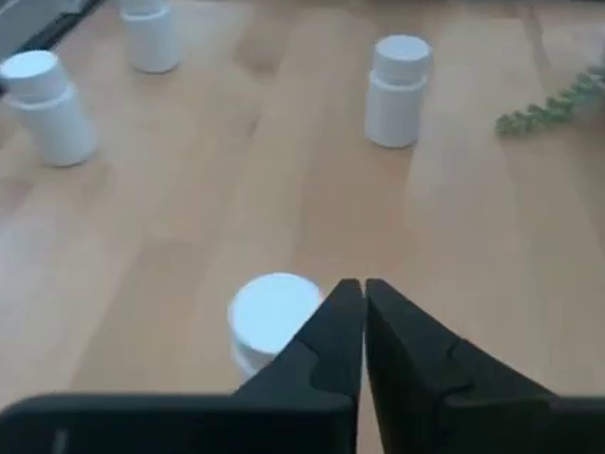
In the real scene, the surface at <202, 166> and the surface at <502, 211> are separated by 20.9 centimeters, point to point.
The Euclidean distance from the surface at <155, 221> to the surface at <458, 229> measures 19.4 centimeters.
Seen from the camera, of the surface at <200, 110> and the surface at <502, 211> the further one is the surface at <200, 110>.
